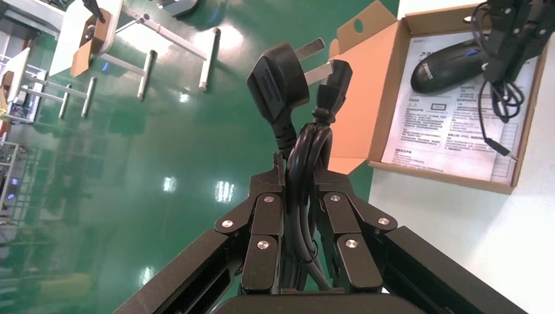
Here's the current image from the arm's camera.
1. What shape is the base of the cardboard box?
It is rectangular.
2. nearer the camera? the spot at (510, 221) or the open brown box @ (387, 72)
the spot at (510, 221)
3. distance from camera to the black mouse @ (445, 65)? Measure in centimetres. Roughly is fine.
43 centimetres
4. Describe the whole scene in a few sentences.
A black gripper holds a bundled black power cable with a plug above a shiny green floor. To the right, an open cardboard box on a white surface contains a black computer mouse and a sheet of printed paper, with another black gripper reaching in at the top corner. Metal-framed furniture stands on the floor in the background at the left.
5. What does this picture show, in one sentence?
A robot-style gripper is holding a coiled black power cable near an open cardboard box with a computer mouse inside, in a room with a green floor.
